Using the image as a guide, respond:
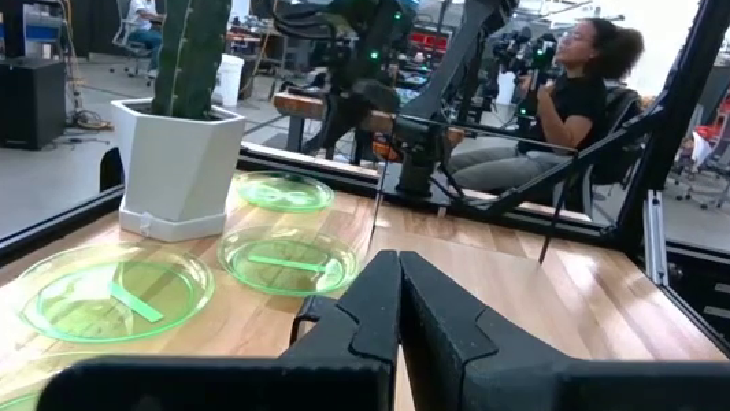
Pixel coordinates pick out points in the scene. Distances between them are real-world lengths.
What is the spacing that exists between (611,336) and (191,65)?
54.3 cm

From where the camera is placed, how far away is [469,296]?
79 mm

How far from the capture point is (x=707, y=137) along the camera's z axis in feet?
15.706

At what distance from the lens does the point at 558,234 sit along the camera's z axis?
0.757 meters

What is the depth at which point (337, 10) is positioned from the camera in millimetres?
529

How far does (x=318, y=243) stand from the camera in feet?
1.871

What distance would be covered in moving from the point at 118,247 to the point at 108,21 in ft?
16.954

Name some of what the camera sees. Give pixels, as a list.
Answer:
- seated person (578, 81)

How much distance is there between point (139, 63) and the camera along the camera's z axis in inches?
189.45

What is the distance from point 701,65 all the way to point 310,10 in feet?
1.882

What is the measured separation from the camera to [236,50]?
14.797 ft

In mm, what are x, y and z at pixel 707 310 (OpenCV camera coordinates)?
(595, 182, 770)

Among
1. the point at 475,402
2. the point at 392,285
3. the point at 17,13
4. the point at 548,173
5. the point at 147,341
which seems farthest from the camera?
the point at 17,13

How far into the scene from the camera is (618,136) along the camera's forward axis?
691mm

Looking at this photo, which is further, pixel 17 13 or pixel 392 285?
pixel 17 13

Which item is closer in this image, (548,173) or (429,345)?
(429,345)

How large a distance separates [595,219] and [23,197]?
2776mm

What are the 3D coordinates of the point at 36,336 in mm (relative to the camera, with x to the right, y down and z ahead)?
(-249, 99, 333)
